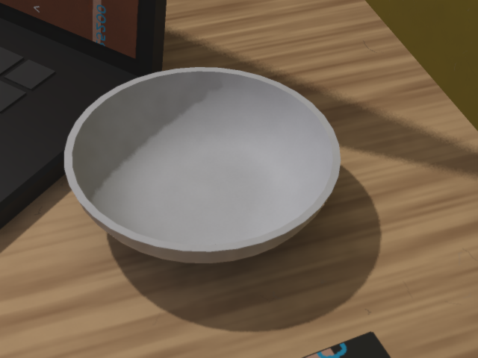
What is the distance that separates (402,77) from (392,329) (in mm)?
151

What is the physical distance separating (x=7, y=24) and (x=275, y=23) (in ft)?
0.441

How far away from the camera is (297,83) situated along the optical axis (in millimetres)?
400

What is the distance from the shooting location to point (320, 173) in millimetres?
327

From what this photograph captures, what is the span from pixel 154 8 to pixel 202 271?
11.7 centimetres

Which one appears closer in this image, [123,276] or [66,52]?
[123,276]

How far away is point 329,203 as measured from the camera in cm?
34.2

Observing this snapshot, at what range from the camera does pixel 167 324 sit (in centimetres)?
29.6

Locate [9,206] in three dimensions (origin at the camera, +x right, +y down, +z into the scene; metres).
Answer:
(-0.088, 0.011, 0.323)

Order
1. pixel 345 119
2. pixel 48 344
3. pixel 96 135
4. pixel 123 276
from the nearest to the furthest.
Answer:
pixel 48 344, pixel 123 276, pixel 96 135, pixel 345 119

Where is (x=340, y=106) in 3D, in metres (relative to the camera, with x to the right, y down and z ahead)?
(0.047, -0.034, 0.388)

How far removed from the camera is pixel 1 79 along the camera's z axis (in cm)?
37.6

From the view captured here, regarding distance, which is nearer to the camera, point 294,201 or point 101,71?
point 294,201

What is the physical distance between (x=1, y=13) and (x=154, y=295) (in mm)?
182

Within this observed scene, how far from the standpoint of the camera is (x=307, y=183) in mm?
332

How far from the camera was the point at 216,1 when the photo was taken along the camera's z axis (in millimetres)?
451

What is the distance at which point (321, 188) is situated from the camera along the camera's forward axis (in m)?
0.319
